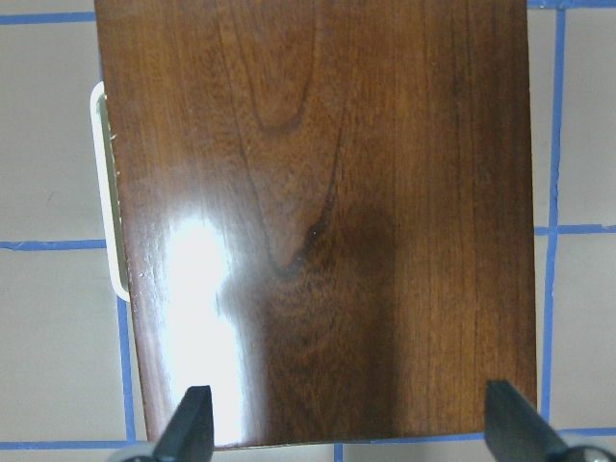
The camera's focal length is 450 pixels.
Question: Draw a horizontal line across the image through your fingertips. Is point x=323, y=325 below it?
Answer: No.

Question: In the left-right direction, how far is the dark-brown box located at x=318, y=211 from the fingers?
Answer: It comes to 0.9 centimetres to the left.

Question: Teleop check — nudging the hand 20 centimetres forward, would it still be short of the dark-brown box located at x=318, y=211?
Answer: No

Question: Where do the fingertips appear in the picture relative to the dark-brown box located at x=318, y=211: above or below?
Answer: The fingertips appear below the dark-brown box located at x=318, y=211 in the picture.

